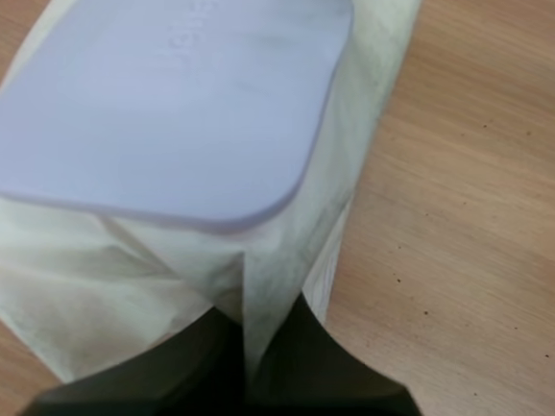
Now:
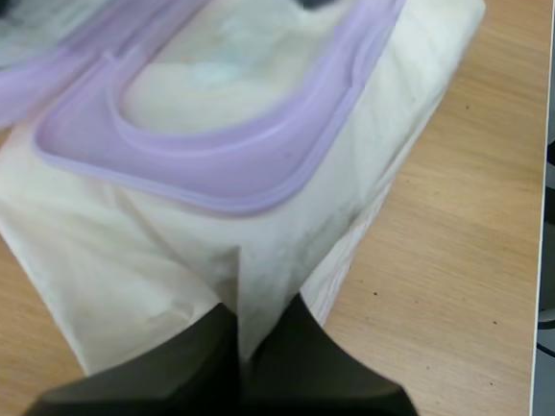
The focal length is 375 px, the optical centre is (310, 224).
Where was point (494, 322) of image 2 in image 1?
[547, 355]
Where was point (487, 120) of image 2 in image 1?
[549, 147]
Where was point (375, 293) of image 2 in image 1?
[426, 312]
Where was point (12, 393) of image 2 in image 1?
[73, 370]
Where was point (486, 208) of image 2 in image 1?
[543, 236]
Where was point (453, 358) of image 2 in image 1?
[501, 388]
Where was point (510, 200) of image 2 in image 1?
out of view
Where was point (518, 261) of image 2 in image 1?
out of view
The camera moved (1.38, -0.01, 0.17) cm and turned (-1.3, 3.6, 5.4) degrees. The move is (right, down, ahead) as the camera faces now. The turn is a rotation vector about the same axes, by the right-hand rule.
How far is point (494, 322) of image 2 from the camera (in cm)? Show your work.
In image 1: (547, 355)
Lens distortion: small
With the camera's turn undone = (547, 355) rotated by (1.3, -3.6, -5.4) degrees = (524, 320)
Shift in x = 524 - 494 = 30 px
Pixels from centre = 524 - 310 = 214 px
Depth = (focal length * move right - pixels from centre * move ahead) / shift = (375 * 1.38 - 214 * 0.17) / 30 = (517.5 - 36.38) / 30 = 481.12 / 30 = 16.0 cm
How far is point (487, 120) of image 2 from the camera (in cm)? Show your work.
In image 1: (549, 147)
Lens distortion: small
With the camera's turn undone = (549, 147) rotated by (1.3, -3.6, -5.4) degrees = (510, 121)
Shift in x = 510 - 487 = 23 px
Pixels from centre = 510 - 310 = 200 px
Depth = (focal length * move right - pixels from centre * move ahead) / shift = (375 * 1.38 - 200 * 0.17) / 23 = (517.5 - 34) / 23 = 483.5 / 23 = 21.0 cm
